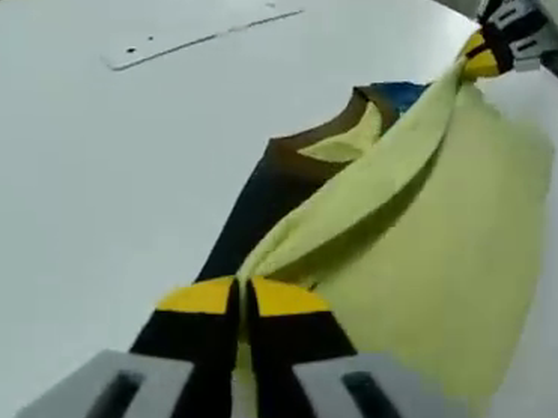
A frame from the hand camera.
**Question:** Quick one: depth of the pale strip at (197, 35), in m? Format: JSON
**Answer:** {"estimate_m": 0.328}

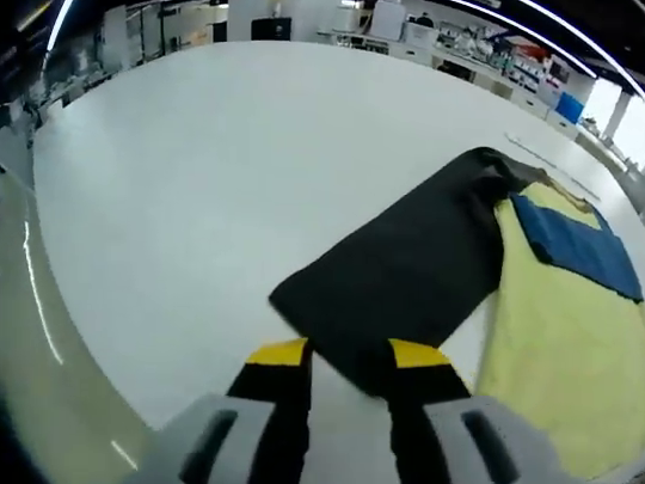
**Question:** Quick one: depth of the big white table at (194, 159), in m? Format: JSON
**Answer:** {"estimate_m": 0.228}

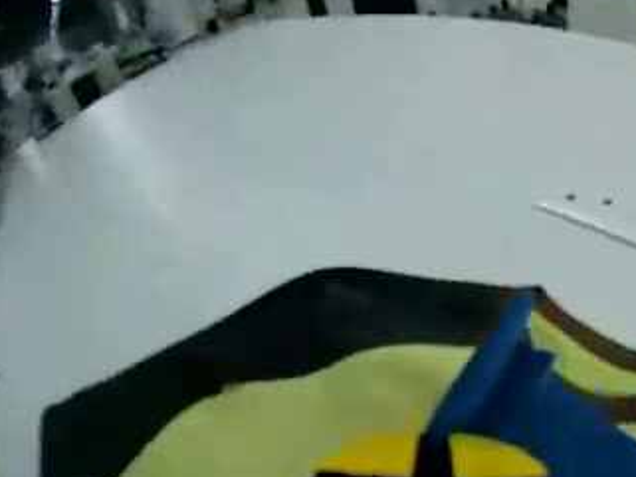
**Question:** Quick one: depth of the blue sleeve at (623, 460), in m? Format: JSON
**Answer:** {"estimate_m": 0.151}

